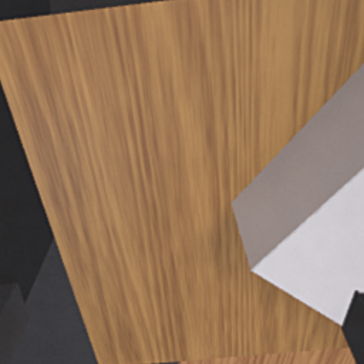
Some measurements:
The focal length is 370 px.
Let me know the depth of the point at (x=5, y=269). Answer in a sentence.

The distance from the camera to the point at (x=5, y=269) is 71.2 centimeters.

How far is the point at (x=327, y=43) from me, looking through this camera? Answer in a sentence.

In camera coordinates, the point at (x=327, y=43) has a depth of 22.7 centimeters.

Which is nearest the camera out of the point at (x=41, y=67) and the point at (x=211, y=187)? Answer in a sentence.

When the point at (x=41, y=67) and the point at (x=211, y=187) are compared by distance to the camera, the closer is the point at (x=41, y=67).

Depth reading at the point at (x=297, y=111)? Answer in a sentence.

The estimated depth of the point at (x=297, y=111) from the camera is 24.4 centimeters.

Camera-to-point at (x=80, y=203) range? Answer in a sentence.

In camera coordinates, the point at (x=80, y=203) has a depth of 26.9 centimeters.

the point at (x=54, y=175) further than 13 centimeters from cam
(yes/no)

Yes.

